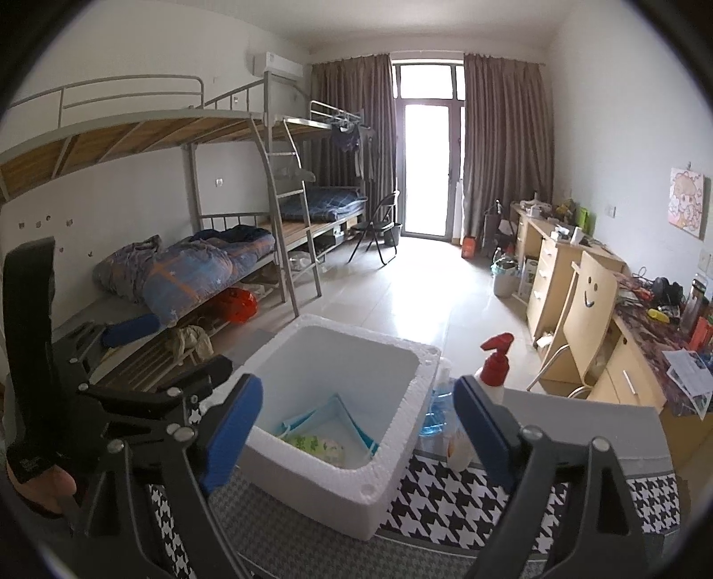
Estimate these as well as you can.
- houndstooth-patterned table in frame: Yep.
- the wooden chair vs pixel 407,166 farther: Pixel 407,166.
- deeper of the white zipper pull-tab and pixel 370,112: Not visible.
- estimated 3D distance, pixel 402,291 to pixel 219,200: 2.08 meters.
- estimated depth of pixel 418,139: 3.18 meters.
